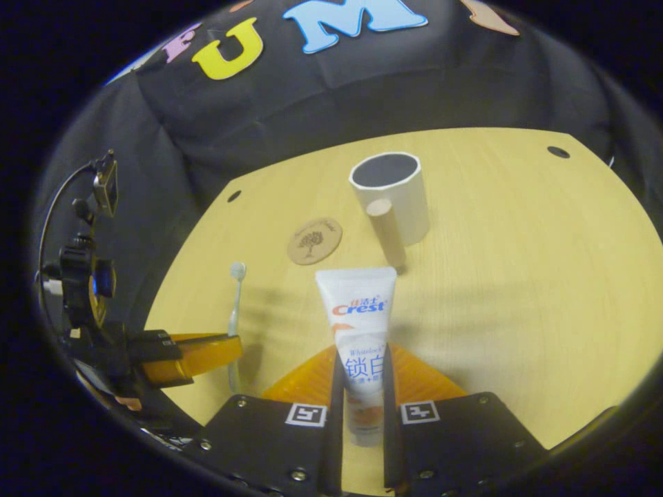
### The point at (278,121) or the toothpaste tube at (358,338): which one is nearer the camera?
the toothpaste tube at (358,338)

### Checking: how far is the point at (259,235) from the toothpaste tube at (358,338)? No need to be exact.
about 0.33m

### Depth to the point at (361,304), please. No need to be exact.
about 0.12m

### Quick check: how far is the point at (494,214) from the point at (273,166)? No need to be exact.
about 0.62m

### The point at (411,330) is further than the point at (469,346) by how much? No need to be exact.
about 0.04m

